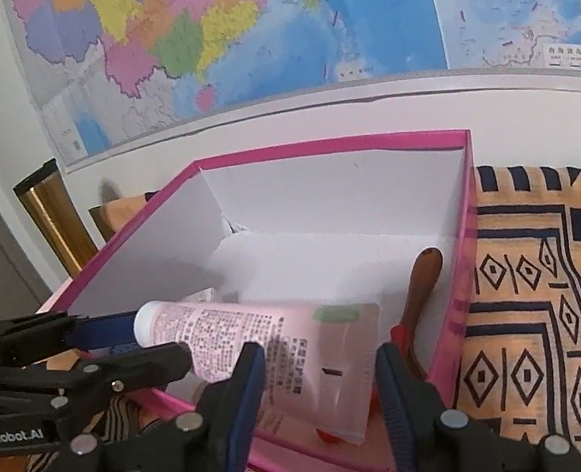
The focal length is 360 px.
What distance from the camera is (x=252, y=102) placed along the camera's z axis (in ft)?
1.24

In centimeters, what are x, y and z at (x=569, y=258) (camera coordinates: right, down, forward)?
(24.1, 1.5, 24.1)

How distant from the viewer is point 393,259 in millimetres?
307

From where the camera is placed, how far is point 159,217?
353mm

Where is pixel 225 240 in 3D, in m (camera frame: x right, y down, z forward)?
(-0.079, 0.005, 0.429)

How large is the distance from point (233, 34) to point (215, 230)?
226 mm

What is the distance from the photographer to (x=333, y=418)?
116mm

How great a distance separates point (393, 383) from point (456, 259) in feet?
0.25

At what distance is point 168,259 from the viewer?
365 mm

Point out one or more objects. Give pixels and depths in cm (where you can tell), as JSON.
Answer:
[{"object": "pink tube", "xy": [273, 345]}, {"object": "map", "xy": [273, 2], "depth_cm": 29.5}]

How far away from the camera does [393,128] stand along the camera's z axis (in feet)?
1.06

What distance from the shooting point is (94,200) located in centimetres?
70.1

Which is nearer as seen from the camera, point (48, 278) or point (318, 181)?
point (318, 181)

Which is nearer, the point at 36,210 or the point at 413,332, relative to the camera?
the point at 413,332

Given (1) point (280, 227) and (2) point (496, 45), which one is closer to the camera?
(2) point (496, 45)

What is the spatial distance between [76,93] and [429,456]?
0.68 meters

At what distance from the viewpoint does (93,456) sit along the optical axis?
0.06 m

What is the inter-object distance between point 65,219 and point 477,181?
0.55 metres
